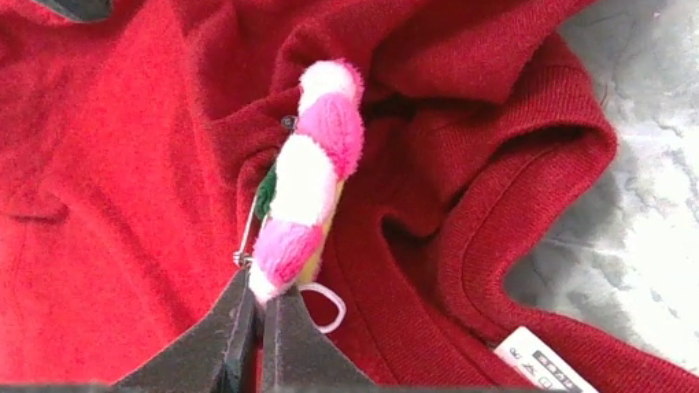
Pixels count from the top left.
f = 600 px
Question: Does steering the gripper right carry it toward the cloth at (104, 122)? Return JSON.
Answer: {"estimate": false}

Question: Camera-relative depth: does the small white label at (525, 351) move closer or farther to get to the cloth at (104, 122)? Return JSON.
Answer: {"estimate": "farther"}

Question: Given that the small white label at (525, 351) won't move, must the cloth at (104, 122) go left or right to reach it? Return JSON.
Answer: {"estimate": "right"}

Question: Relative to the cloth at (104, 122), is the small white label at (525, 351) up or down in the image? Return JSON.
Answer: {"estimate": "down"}

